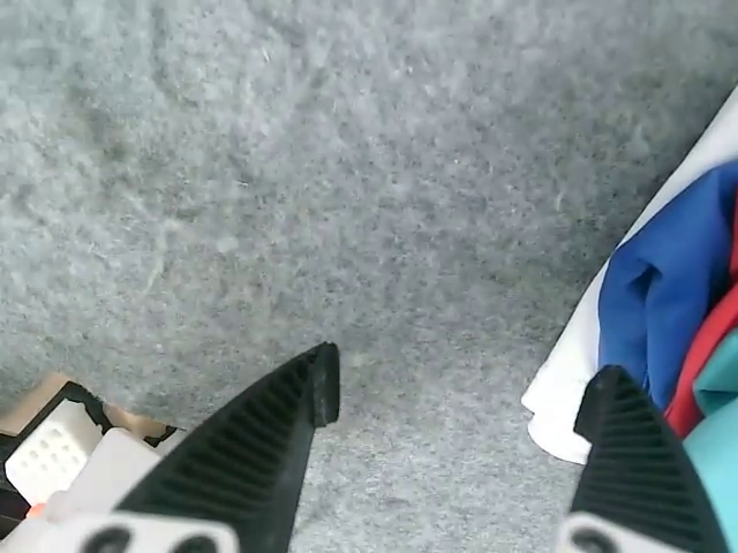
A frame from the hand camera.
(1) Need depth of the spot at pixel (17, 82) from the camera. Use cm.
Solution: The spot at pixel (17, 82) sits about 17.9 centimeters away.
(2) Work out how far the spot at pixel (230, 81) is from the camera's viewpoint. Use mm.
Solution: Roughly 174 millimeters.
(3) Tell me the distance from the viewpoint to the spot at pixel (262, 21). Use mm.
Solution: 165 millimeters from the camera.
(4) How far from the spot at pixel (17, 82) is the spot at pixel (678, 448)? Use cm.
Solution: 22.1 centimeters or so.
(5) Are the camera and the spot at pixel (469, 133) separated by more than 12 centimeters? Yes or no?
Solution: yes
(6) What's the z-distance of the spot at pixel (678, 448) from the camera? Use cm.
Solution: I'd say 9.2 centimeters.
